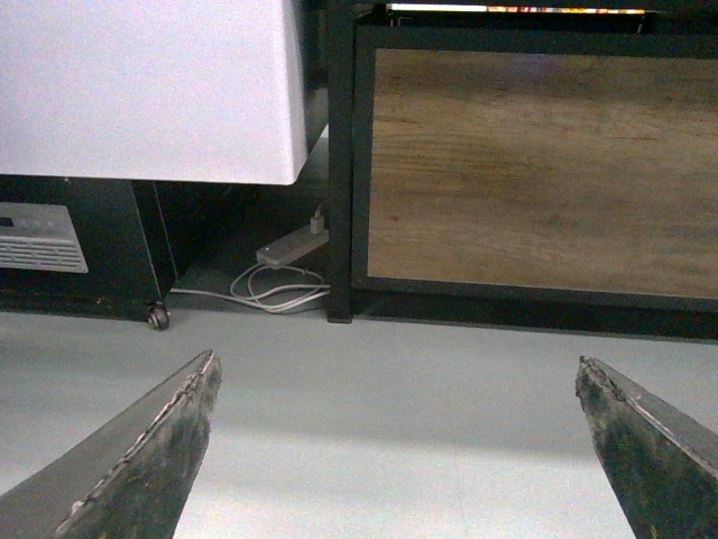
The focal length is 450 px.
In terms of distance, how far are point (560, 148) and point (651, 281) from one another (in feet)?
1.086

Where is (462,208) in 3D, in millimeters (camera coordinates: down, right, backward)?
(-116, 186, -795)

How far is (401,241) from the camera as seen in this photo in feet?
2.763

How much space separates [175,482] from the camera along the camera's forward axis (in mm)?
81

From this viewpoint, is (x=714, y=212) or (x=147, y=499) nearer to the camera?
(x=147, y=499)

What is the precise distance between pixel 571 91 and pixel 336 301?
54.9 centimetres

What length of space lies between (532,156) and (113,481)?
776 mm

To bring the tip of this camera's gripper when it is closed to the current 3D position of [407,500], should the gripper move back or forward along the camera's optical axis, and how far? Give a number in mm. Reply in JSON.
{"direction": "forward", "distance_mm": 531}

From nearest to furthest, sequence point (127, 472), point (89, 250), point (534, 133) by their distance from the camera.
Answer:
point (127, 472)
point (534, 133)
point (89, 250)

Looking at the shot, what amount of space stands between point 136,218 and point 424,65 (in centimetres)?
57.9

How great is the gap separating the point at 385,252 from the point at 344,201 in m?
0.129

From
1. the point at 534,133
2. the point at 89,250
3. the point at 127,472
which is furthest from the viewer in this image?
the point at 89,250

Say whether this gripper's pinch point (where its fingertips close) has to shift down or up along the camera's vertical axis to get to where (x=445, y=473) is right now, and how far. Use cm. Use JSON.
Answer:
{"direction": "down", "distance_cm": 27.8}

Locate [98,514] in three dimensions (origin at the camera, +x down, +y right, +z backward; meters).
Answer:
(0.033, -0.036, -0.061)

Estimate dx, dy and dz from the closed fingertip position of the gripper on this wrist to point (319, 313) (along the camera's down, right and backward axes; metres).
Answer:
(0.063, -0.090, -0.832)

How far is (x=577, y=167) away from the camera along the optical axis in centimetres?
73.5

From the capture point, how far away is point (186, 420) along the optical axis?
0.273 feet

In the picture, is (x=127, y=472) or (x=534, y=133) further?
(x=534, y=133)

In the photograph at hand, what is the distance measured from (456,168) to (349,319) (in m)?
0.367

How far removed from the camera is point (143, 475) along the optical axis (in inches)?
2.80

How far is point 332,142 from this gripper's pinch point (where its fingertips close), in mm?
689

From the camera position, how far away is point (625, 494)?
0.084m

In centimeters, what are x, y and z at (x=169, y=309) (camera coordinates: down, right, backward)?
(7.6, -39.9, -94.6)

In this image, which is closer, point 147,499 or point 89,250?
point 147,499

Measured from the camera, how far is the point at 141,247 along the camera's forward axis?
0.863 metres

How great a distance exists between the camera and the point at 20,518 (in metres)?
0.057

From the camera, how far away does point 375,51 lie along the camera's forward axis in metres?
0.674
